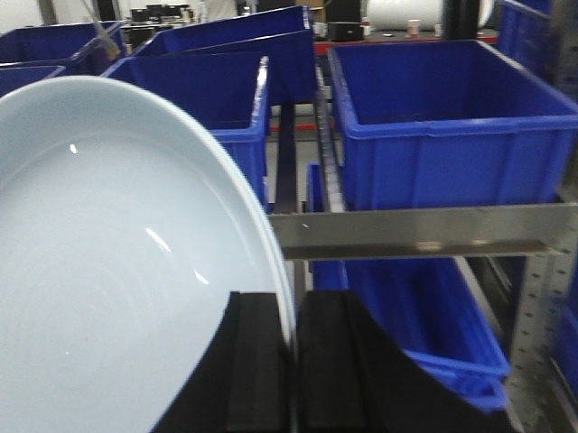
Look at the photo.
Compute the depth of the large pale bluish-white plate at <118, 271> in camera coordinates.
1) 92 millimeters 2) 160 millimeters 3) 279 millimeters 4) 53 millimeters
2
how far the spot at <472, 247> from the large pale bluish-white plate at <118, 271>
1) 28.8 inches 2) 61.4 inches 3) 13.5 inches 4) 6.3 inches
1
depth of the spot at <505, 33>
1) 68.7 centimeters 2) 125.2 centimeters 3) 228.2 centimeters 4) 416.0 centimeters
2
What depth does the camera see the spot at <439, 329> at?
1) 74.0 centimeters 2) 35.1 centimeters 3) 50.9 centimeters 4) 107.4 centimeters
4
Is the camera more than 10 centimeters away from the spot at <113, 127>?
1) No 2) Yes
2
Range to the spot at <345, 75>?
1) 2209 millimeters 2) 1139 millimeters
2
